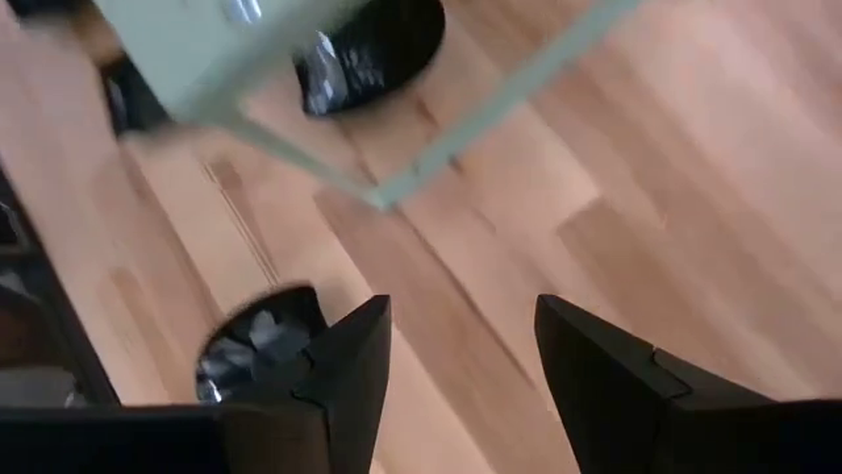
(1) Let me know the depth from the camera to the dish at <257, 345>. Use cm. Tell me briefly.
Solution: That's 23.1 centimetres.
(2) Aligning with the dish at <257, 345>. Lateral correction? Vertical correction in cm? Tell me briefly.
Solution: Approximately 10.4 centimetres left and 8.1 centimetres down.
